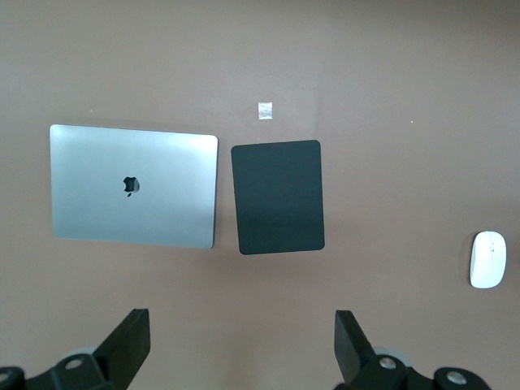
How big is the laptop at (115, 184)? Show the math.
Physical span ≈ 30.4 cm
Edges: (51, 180), (215, 192)
Span in pixels = √((215 - 51)² + (192 - 180)²) = 164 px
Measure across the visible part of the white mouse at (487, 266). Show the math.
Physical span ≈ 11.0 cm
Edges: (487, 287), (489, 231)
Span in pixels = √((489 - 487)² + (287 - 231)²) = 56 px
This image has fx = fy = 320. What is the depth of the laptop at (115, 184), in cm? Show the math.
Depth = focal length × physical span / span in pixels = 320 × 30.4 / 164 = 59.3 cm
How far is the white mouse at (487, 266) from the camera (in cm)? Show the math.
Depth = focal length × physical span / span in pixels = 320 × 11.0 / 56 = 62.9 cm
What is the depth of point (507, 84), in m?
0.56
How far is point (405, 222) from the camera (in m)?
0.60
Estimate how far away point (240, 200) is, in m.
0.59
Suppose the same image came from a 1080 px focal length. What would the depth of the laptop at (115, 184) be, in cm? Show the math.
Depth = focal length × physical span / span in pixels = 1080 × 30.4 / 164 = 200.2 cm
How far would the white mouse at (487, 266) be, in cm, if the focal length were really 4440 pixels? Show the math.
Depth = focal length × physical span / span in pixels = 4440 × 11.0 / 56 = 872.1 cm
